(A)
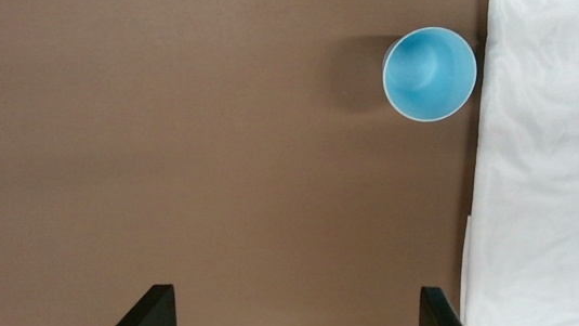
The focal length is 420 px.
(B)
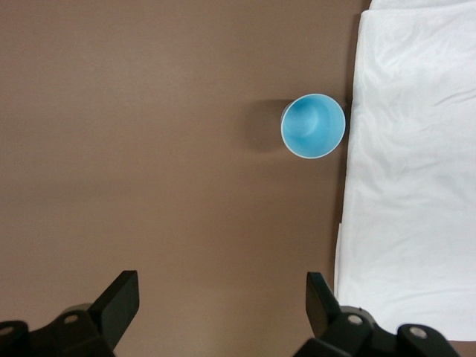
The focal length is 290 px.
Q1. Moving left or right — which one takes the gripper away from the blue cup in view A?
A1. left

